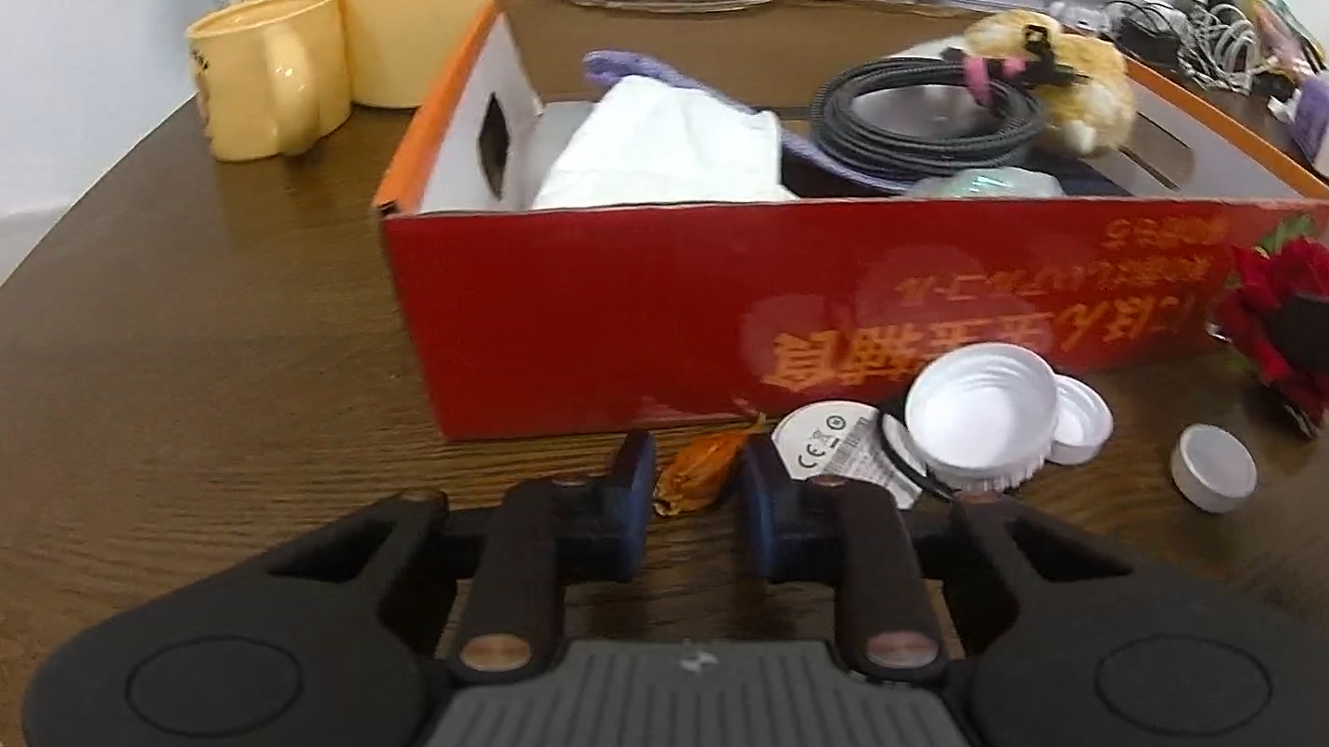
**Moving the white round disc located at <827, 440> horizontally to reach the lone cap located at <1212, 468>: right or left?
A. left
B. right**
B

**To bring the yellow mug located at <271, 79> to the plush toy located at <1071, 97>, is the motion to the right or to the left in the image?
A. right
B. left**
A

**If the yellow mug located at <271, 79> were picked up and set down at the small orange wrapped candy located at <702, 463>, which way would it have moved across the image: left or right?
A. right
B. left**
A

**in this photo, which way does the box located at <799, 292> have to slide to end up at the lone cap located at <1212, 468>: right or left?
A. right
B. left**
A

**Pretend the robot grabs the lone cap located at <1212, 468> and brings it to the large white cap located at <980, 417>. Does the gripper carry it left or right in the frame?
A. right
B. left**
B

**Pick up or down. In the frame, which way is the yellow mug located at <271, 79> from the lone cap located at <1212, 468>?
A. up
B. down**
A

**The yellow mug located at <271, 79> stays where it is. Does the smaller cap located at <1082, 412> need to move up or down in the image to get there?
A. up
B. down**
A

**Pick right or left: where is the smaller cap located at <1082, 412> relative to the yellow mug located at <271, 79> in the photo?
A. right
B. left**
A

